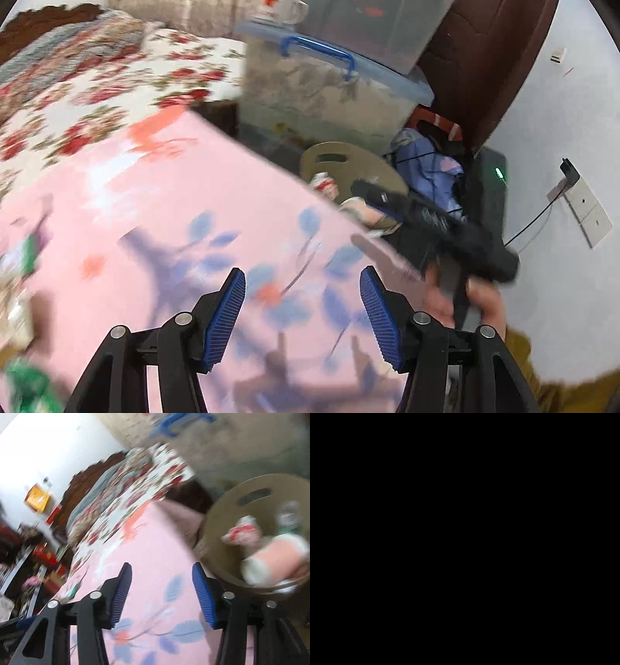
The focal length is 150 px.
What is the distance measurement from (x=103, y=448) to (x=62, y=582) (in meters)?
2.12

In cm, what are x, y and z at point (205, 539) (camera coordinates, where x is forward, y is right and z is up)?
(22.7, 7.8, -0.1)

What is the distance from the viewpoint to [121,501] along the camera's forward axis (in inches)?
47.19

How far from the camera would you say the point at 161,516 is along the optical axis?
363 millimetres

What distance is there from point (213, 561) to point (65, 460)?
258.6cm

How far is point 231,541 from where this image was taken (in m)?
0.23

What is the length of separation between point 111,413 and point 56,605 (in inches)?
89.90

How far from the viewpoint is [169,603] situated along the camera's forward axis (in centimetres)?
18.0

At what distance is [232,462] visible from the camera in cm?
28.2

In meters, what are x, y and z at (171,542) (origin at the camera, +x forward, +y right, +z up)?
(0.256, 0.028, -0.007)

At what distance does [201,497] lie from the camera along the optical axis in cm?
57.7

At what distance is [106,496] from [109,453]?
1132 millimetres

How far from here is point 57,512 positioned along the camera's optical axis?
202.8cm

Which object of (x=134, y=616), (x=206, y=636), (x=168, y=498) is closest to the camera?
(x=206, y=636)

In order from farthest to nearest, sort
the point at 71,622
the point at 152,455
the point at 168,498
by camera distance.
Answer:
the point at 152,455
the point at 168,498
the point at 71,622

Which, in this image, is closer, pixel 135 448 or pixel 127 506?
pixel 127 506

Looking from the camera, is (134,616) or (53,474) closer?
(134,616)

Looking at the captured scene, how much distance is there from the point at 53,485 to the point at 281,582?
266.7 centimetres

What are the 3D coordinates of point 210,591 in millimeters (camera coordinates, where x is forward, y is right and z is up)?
(80, 32, -31)

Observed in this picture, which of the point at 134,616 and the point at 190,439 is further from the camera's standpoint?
the point at 190,439

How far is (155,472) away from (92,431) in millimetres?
1810

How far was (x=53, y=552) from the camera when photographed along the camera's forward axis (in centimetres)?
207.3

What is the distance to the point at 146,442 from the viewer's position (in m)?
1.59
